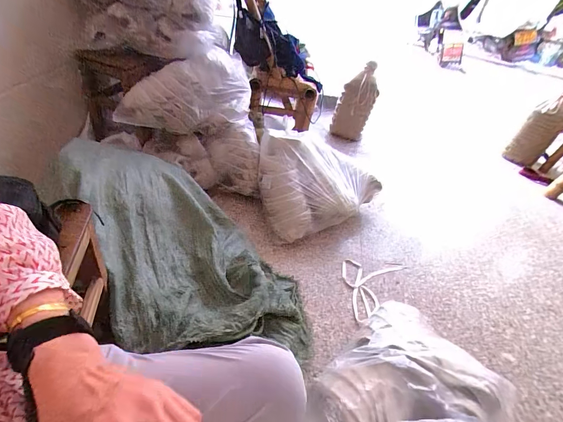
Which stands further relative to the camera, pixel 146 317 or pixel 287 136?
pixel 287 136

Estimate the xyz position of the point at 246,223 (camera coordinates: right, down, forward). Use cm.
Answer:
(-13.9, 4.7, 119.3)

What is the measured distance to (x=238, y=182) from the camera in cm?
119.9

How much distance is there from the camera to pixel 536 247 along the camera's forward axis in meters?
1.40

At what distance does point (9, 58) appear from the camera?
103.1 cm

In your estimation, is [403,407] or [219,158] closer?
[403,407]

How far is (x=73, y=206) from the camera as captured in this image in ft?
1.70

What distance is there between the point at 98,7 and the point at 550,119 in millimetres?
2138

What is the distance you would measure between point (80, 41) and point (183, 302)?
0.90 m

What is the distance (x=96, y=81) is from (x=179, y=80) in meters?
0.31

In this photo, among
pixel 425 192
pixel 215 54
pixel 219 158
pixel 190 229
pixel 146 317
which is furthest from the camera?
pixel 425 192

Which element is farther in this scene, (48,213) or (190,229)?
(190,229)

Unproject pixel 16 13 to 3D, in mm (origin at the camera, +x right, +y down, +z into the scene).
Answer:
(-854, -638, 931)

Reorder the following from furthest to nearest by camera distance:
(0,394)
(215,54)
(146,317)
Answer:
(215,54) → (146,317) → (0,394)

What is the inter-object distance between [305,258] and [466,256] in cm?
63.4

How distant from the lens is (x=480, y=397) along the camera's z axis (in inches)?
27.25

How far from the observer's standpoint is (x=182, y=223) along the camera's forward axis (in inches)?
35.87

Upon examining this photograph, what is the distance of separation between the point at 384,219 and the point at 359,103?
66.9cm

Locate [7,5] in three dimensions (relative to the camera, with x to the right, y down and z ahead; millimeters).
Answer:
(-887, -664, 929)

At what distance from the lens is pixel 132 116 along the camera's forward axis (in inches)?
35.46

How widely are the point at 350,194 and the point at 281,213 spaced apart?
0.896 ft

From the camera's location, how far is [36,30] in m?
0.95

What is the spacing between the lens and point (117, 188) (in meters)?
0.80
